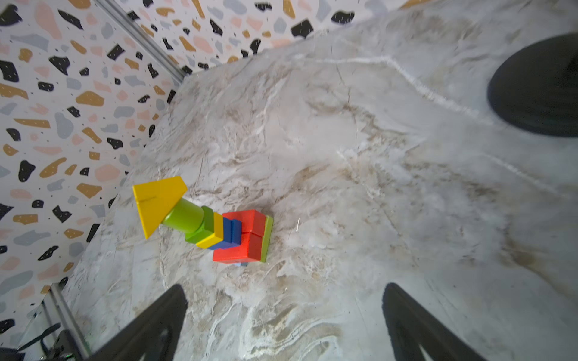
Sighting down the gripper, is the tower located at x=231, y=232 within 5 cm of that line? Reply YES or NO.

NO.

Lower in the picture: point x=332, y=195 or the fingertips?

The fingertips.

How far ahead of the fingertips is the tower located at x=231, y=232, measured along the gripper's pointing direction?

13.9 cm.

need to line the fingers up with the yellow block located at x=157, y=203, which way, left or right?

Left.

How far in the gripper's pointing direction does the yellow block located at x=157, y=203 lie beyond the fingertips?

9.3 cm.

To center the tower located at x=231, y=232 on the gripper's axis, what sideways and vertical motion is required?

6.5 cm to the left, 8.4 cm down.

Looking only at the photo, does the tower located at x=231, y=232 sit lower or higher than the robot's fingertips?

Higher.

